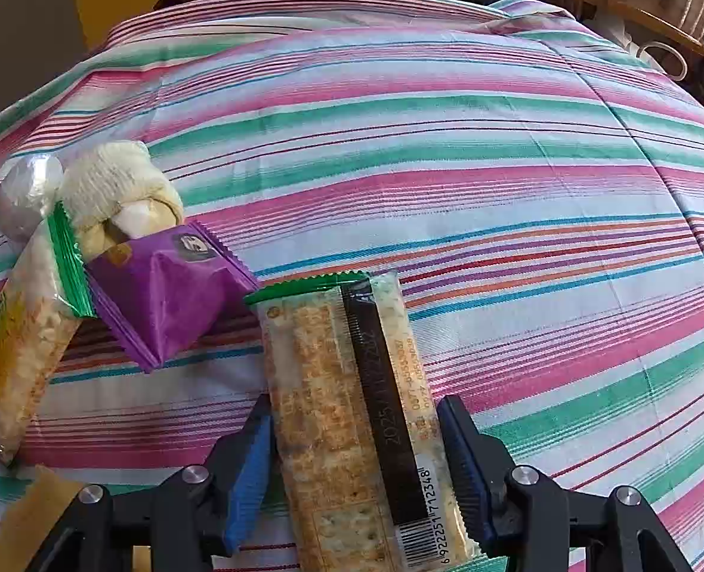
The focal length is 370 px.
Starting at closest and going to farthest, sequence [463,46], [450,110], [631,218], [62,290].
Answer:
[62,290] → [631,218] → [450,110] → [463,46]

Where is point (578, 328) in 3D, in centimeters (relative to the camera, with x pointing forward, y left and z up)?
(12.9, -9.3, -1.6)

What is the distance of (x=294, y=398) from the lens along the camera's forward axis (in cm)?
10.4

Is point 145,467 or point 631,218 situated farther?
point 631,218

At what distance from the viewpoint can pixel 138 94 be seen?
0.706 feet

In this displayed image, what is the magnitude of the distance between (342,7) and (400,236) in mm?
269

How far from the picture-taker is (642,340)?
0.411 ft

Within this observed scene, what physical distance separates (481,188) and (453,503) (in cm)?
13.5

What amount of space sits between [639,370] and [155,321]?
0.188 m

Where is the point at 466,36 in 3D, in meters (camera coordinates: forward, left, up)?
(0.242, -0.092, 0.208)

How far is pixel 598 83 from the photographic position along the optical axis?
224mm

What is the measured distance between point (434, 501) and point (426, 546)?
14 mm

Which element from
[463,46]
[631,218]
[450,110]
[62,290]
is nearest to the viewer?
[62,290]

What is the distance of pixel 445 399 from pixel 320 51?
0.241 metres

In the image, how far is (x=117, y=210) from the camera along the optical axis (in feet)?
0.378

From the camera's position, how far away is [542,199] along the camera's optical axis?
160mm

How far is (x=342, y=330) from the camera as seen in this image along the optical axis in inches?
4.41

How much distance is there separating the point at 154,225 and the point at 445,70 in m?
0.204

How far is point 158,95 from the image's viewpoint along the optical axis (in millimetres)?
212

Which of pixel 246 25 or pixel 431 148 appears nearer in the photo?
pixel 431 148

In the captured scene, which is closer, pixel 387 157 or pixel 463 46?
pixel 387 157

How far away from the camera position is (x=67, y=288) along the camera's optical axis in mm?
99

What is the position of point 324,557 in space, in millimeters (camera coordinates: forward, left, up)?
(83, 8, -77)
